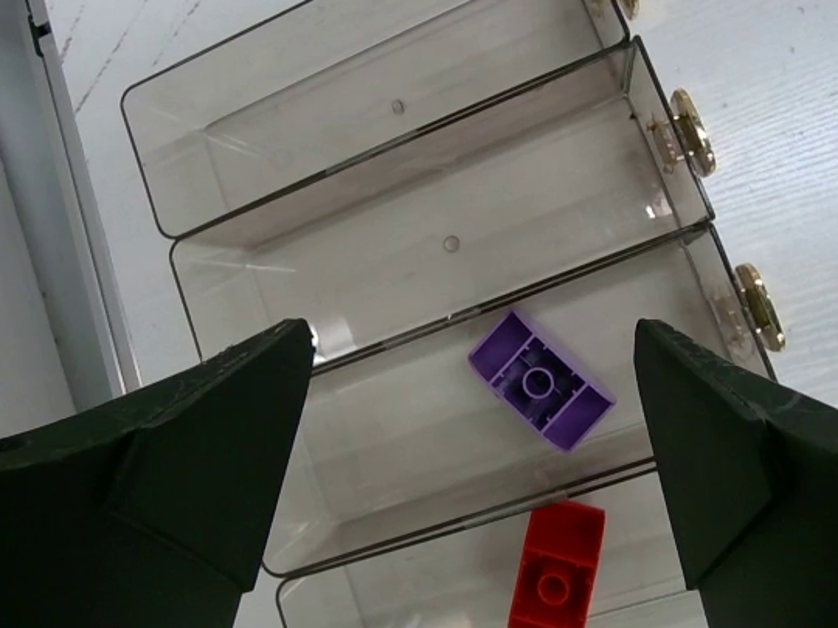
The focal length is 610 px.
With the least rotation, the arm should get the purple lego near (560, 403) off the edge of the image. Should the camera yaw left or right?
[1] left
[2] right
[1]
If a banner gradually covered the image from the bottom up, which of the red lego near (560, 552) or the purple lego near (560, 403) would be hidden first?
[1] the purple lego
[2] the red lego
[2]
